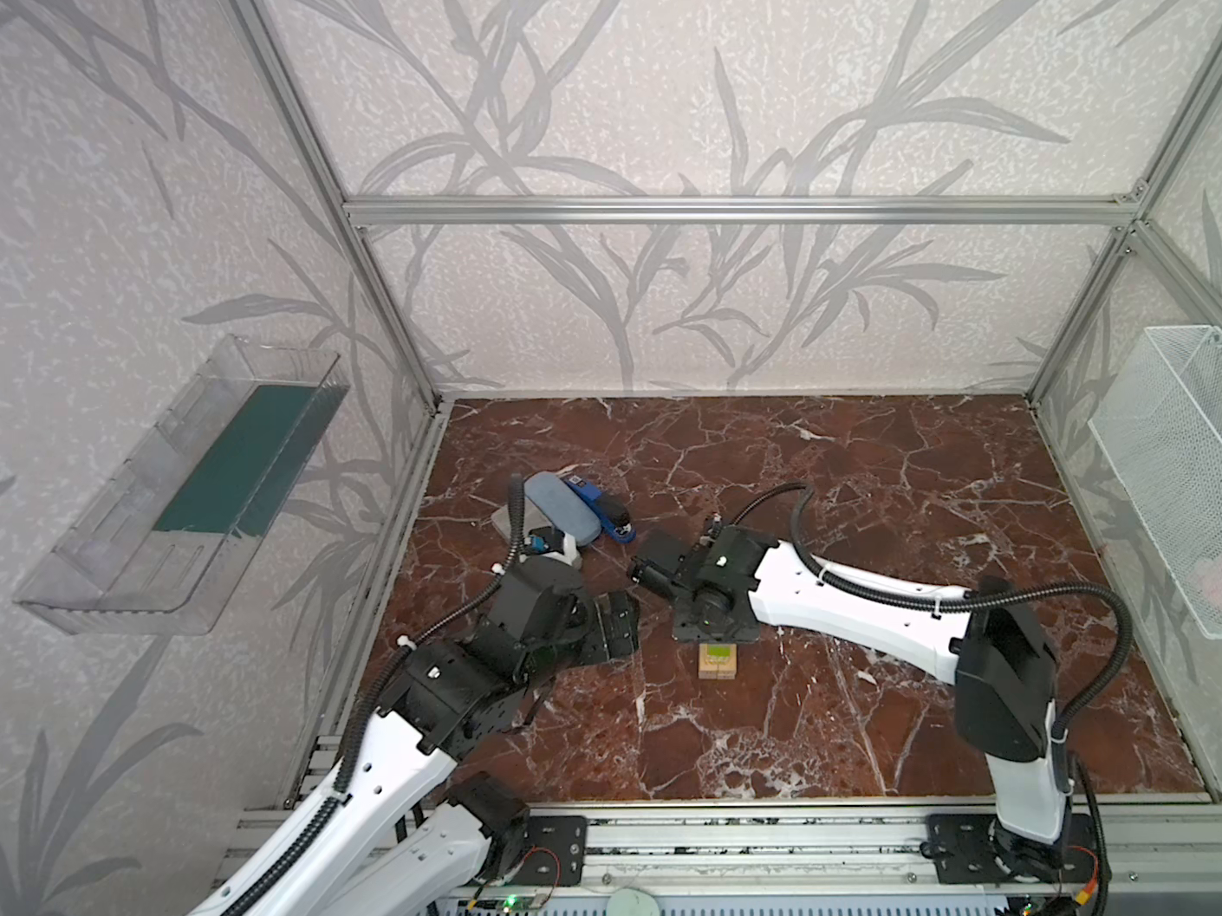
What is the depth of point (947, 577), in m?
0.993
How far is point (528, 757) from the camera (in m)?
0.825
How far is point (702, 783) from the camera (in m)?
0.802
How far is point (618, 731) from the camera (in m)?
0.846
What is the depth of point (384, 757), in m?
0.460
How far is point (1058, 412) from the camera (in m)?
1.234
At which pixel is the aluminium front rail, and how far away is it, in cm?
(1159, 848), 76.7 cm
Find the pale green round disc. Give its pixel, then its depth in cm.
(633, 912), 69.3 cm
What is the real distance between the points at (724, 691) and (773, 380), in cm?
61.8
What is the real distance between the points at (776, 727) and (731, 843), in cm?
14.7
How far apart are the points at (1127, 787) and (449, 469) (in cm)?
111.5
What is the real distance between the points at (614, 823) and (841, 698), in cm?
33.4
